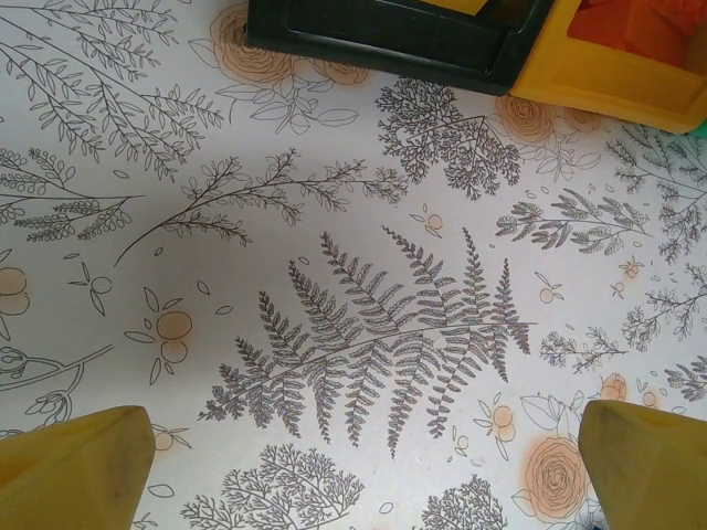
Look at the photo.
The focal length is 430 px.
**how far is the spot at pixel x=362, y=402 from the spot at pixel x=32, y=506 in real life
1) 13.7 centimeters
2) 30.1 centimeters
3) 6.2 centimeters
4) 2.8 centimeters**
1) 13.7 centimeters

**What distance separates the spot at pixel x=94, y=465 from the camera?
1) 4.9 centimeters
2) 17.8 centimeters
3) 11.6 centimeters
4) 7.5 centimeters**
4) 7.5 centimeters

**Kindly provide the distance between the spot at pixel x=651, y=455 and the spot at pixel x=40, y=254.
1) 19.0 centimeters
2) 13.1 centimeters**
1) 19.0 centimeters

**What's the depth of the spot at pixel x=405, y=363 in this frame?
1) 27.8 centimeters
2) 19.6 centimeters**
2) 19.6 centimeters

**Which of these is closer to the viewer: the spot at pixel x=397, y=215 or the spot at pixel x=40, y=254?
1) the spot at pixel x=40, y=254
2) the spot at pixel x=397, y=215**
1) the spot at pixel x=40, y=254

